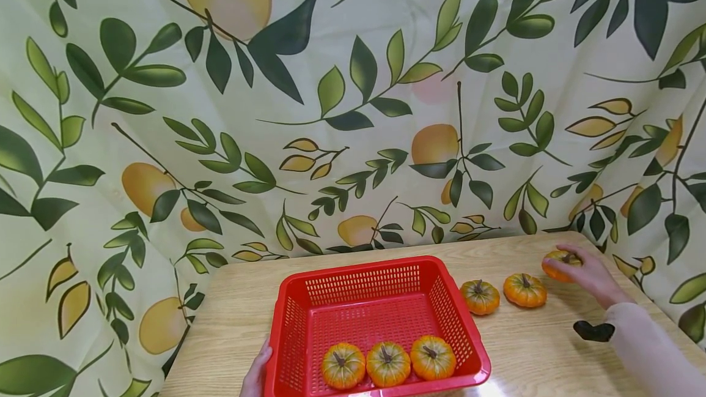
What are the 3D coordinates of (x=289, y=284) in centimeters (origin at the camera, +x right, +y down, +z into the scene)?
(-13.3, 20.1, 59.4)

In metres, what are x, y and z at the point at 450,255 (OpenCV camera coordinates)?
(0.256, 0.167, 0.732)

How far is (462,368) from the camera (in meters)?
0.460

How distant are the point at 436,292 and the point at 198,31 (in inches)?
26.03

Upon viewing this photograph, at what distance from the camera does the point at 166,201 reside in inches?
24.36

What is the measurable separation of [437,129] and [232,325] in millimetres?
645

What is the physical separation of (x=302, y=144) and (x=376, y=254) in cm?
39.3

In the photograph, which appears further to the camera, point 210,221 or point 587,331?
point 210,221

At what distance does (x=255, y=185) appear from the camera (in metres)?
0.631

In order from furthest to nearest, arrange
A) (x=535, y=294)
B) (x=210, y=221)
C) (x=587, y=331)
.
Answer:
(x=210, y=221) → (x=535, y=294) → (x=587, y=331)

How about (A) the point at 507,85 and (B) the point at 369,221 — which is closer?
(A) the point at 507,85

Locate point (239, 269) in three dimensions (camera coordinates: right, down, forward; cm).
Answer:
(-31.1, 21.6, 78.2)

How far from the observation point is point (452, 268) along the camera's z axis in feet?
2.306

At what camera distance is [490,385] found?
48.4 centimetres

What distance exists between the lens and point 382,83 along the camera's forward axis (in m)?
0.488

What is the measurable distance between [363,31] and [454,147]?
28.8 cm

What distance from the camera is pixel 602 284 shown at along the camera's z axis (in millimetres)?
461

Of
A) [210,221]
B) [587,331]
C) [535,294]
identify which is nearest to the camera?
[587,331]

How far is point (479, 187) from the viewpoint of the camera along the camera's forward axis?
68.5 centimetres

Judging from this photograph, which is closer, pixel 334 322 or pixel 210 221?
pixel 334 322

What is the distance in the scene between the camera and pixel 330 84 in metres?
0.482

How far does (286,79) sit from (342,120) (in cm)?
11.9

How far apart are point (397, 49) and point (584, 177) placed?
1.715 feet
